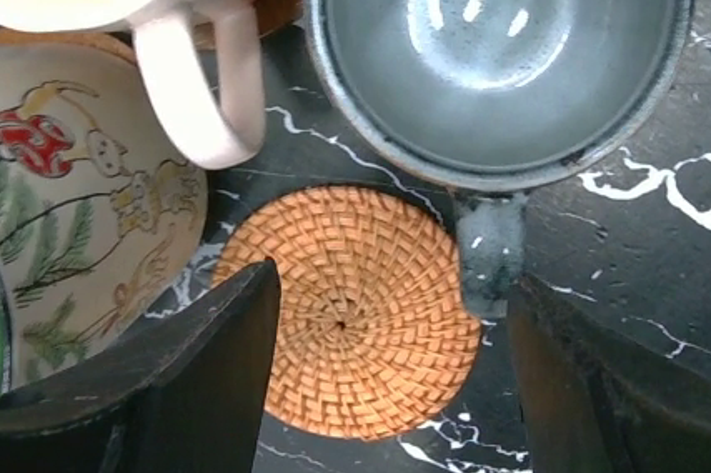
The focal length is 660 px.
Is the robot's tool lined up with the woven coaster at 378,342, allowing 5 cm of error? No
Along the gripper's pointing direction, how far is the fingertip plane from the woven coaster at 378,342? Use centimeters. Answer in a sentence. The woven coaster at 378,342 lies ahead of the gripper tips, along the gripper axis, by 4.0 cm.
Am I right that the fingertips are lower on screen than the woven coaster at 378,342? No.
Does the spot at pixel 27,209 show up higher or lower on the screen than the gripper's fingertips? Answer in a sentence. In the frame, the spot at pixel 27,209 appears higher than the gripper's fingertips.
